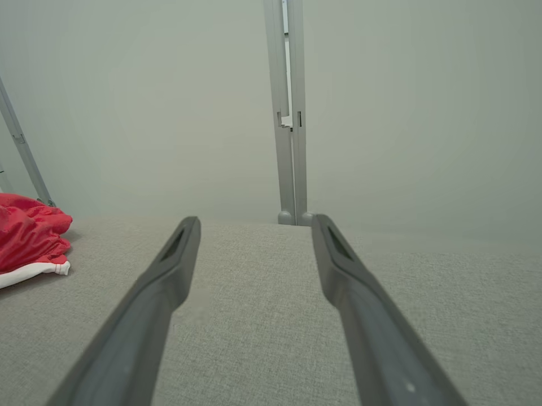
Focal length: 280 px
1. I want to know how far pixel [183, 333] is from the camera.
about 10.2 in
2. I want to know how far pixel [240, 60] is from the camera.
about 25.0 in
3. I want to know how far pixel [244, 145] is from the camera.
about 28.3 in
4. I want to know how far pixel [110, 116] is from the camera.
about 31.5 in
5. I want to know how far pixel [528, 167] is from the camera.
about 22.2 in
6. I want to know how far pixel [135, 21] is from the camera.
about 26.0 in
